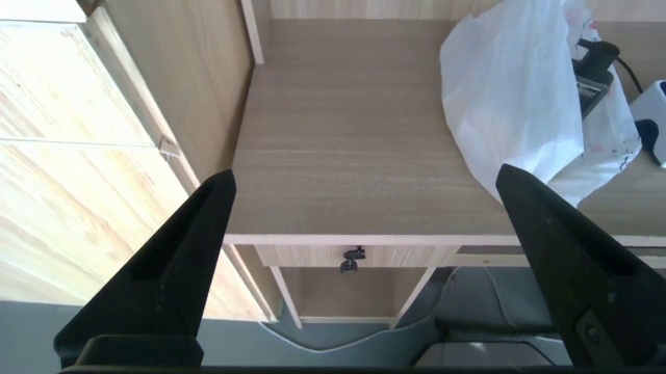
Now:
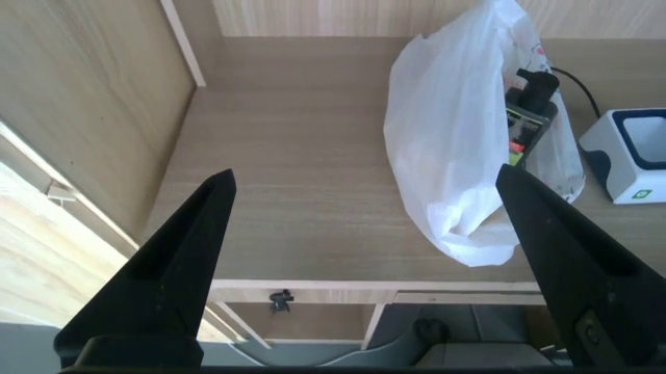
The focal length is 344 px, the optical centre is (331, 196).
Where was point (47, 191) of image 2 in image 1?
[160, 146]
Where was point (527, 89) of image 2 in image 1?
[586, 58]
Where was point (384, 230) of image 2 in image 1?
[451, 191]
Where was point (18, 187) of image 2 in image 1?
[137, 140]
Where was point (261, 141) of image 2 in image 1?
[324, 113]
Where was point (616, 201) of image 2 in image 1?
[663, 165]
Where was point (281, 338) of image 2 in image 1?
[315, 315]
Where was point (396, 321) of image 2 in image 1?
[423, 302]
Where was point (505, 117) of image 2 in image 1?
[574, 80]
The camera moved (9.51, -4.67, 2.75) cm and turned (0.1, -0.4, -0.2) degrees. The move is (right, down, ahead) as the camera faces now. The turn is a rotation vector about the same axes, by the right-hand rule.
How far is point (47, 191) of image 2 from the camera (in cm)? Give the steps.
In image 1: (160, 146)
Lens distortion: small
Corrected for the turn = (160, 146) rotated by (-0.1, 0.4, 0.2) degrees = (163, 146)
Shift in x = 163 - 47 = 116 px
Pixels from centre = 163 - 331 = -168 px
Depth = (focal length * move right - pixels from centre * move ahead) / shift = (344 * 9.51 - (-168) * 2.75) / 116 = (3271.44 - (-462)) / 116 = 3733.44 / 116 = 32.2 cm
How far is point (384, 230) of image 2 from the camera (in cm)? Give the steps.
In image 1: (451, 191)
Lens distortion: small
Corrected for the turn = (451, 191) rotated by (-0.1, 0.4, 0.2) degrees = (454, 192)
Shift in x = 454 - 384 = 70 px
Pixels from centre = 454 - 331 = 123 px
Depth = (focal length * move right - pixels from centre * move ahead) / shift = (344 * 9.51 - 123 * 2.75) / 70 = (3271.44 - 338.25) / 70 = 2933.19 / 70 = 41.9 cm
